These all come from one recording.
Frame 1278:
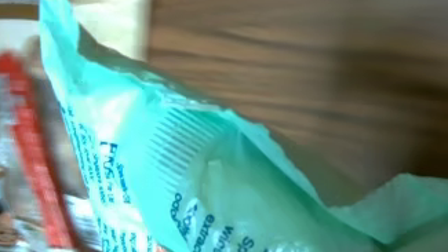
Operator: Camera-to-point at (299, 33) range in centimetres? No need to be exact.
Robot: 22
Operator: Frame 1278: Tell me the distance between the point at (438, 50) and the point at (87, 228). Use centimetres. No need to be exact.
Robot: 23
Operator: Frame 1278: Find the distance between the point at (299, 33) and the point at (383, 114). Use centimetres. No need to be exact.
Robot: 6
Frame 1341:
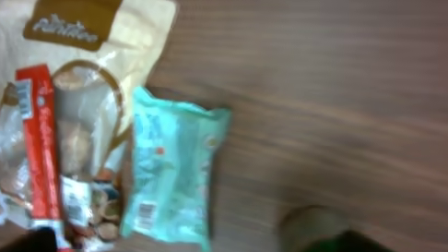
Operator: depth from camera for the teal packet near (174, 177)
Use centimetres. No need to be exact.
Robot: 23
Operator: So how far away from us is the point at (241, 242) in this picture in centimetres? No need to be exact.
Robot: 26
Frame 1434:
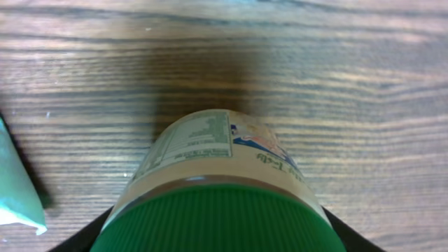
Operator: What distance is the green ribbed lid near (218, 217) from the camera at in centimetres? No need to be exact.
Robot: 5
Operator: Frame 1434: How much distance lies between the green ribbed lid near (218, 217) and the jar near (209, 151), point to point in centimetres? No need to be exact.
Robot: 2
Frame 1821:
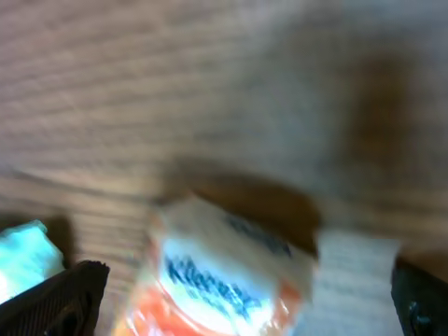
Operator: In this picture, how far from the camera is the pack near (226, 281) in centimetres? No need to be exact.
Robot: 8
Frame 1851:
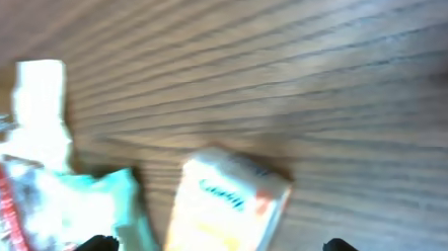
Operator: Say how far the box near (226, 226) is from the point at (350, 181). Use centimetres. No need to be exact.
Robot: 6
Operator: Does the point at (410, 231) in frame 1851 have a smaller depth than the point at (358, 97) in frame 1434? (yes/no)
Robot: no
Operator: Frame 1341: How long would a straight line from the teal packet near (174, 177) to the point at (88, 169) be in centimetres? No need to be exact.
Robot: 7
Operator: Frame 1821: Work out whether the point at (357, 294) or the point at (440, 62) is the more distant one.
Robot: point at (357, 294)
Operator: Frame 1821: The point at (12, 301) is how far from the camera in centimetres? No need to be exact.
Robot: 7
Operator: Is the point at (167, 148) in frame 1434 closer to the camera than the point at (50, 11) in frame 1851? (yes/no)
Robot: yes
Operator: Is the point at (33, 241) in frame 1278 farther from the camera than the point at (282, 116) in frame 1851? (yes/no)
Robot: yes
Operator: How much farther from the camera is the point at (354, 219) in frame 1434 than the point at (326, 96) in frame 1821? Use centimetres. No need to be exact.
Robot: 5
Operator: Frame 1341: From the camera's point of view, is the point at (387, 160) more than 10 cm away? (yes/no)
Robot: yes
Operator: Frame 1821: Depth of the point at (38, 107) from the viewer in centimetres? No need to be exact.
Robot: 13
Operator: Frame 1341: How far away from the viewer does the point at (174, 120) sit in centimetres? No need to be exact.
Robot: 22
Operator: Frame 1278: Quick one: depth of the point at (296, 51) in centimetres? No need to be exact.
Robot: 22
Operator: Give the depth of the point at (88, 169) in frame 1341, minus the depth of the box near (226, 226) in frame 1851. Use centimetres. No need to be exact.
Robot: 8
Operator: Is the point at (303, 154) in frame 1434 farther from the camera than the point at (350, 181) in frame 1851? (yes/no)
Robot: no
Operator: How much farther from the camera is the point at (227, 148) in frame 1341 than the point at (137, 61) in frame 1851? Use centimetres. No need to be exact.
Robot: 5
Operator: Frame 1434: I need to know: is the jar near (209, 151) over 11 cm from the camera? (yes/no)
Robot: no
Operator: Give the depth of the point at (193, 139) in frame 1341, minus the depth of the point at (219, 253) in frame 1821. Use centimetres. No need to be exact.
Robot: 13
